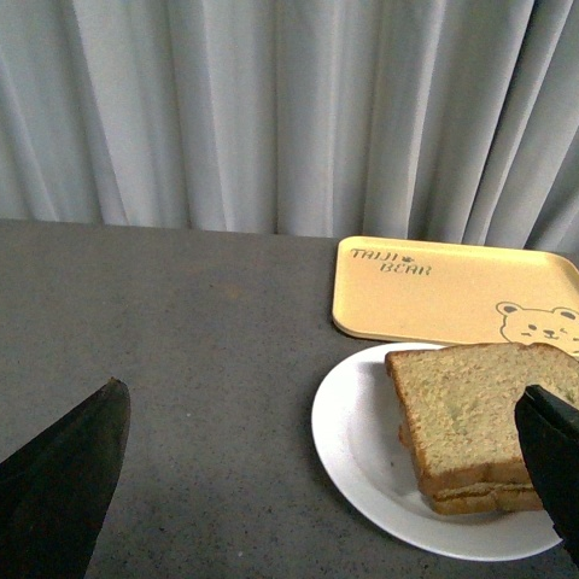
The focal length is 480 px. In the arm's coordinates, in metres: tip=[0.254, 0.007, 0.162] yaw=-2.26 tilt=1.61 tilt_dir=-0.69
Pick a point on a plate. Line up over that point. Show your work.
Plate: at (355, 445)
Spot straight below the gripper: below the picture
Gap right in the picture ~ 0.059 m
Gap up in the picture ~ 0.197 m
Picture right, in the arm's axes = (cos(yaw), sin(yaw)) = (cos(-2.26), sin(-2.26)) = (-0.636, -0.772)
Picture up, in the arm's axes = (-sin(yaw), cos(yaw)) = (0.772, -0.636)
Move = gap right * picture right + gap up * picture up = 0.059 * (-0.636, -0.772) + 0.197 * (0.772, -0.636) = (0.115, -0.171) m
Target = tip + move = (0.254, 0.007) + (0.115, -0.171) = (0.369, -0.164) m
Length of the move = sqrt(0.115**2 + (-0.171)**2) = 0.206 m
Lined up before the move (within 0.02 m)? 0.206 >= 0.02, so no
